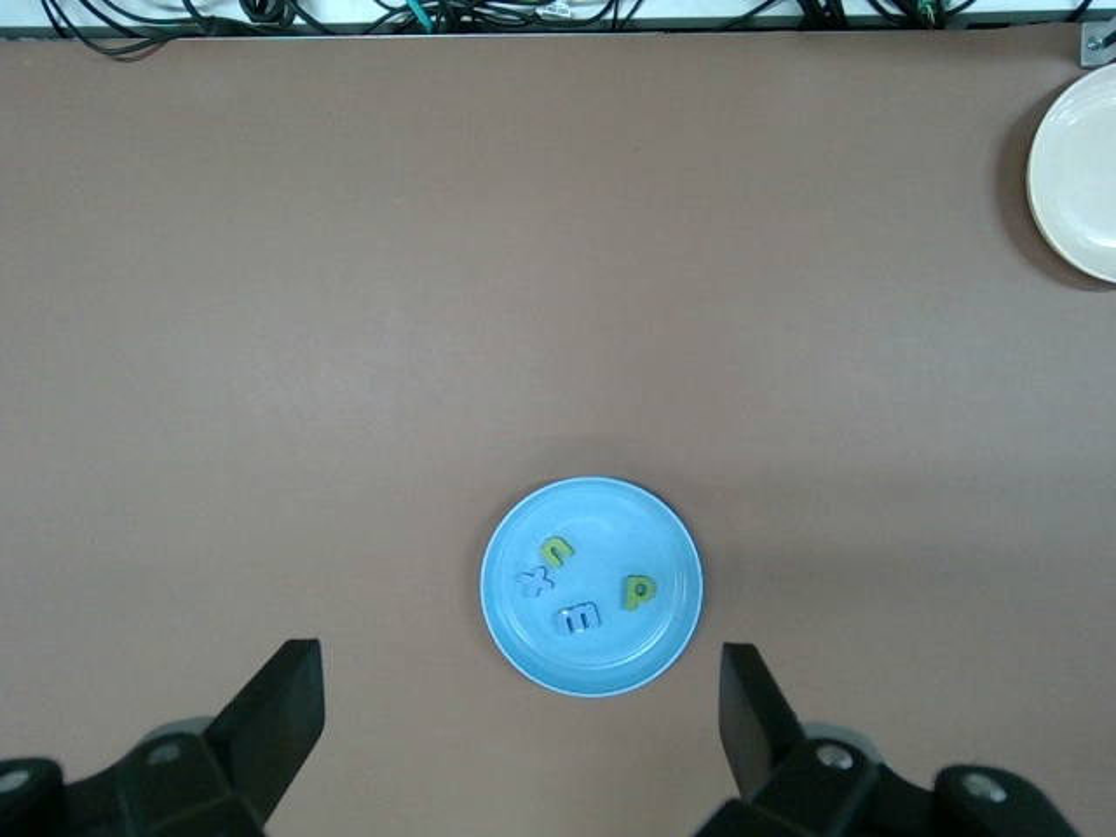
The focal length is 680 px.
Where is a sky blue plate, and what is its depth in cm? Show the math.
Pixel: (590, 574)
Endpoints: (482, 587), (701, 587)
Apparent span = 701 - 482 = 219 px
Actual span ≈ 19.9 cm
Depth = focal length · actual span / apparent span = 680 · 19.9 / 219 = 61.8 cm
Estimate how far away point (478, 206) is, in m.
0.63
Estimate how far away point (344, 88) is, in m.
0.63
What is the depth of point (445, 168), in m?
0.63
